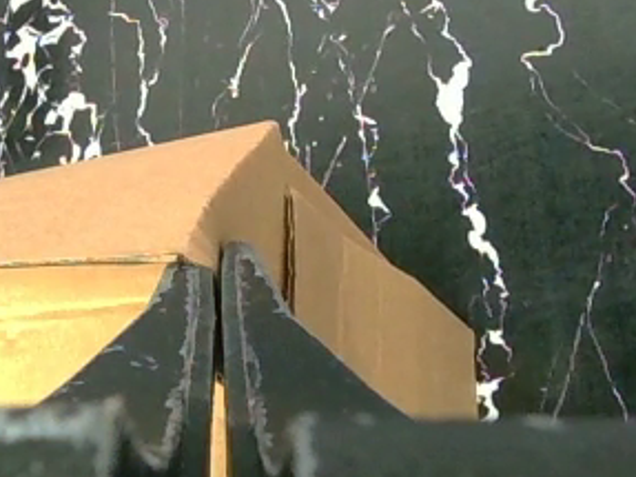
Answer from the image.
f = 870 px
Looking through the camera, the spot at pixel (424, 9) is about 370 mm away.
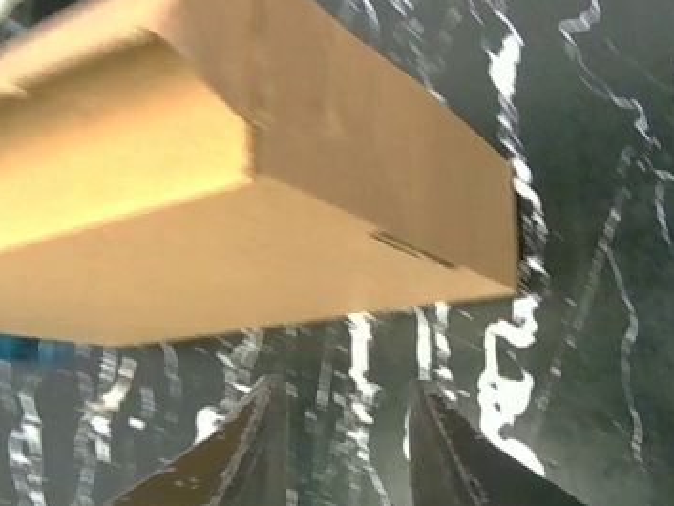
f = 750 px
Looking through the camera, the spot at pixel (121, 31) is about 169 mm away.
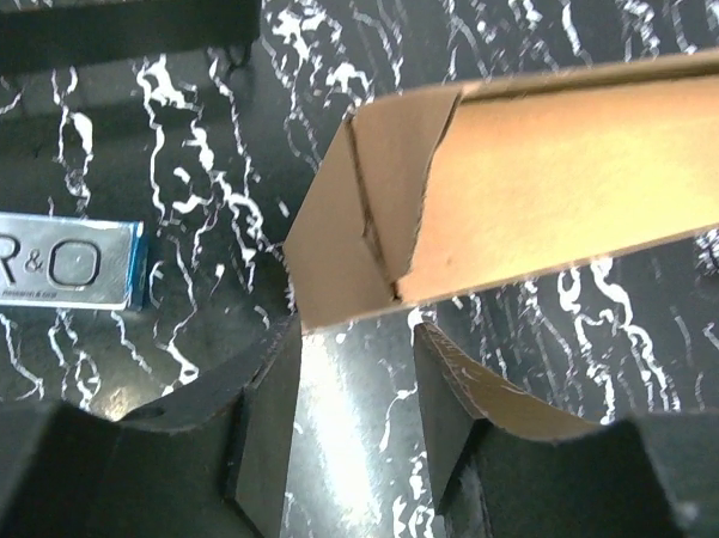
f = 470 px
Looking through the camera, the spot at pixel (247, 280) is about 304 mm away.
